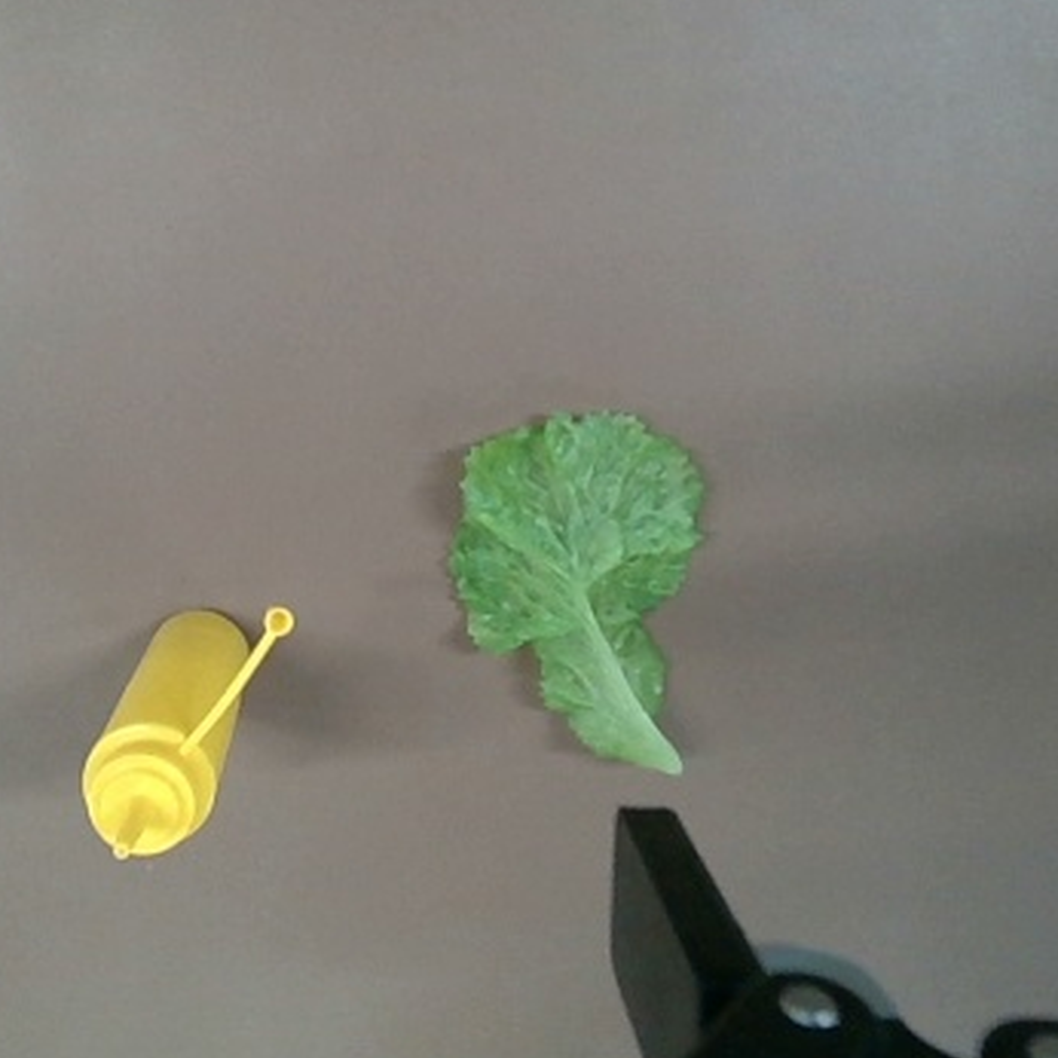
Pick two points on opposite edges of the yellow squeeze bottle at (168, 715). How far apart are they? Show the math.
Physical size ~ 4.8 cm
Edges: (123, 693), (230, 747)
Size in pixels = sqrt((230 - 123)**2 + (747 - 693)**2) = 120 px
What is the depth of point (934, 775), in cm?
56.8
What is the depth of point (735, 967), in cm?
11.4
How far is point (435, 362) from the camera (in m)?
0.538
